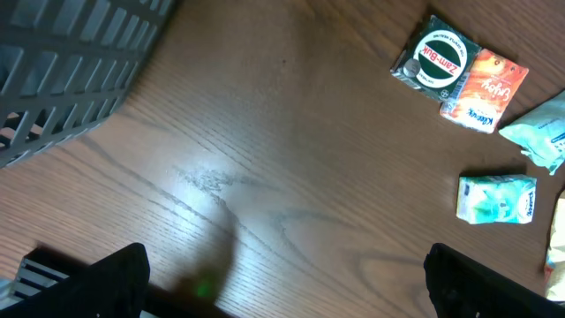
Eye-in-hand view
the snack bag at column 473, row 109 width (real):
5.4 cm
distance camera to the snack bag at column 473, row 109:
29.4 cm
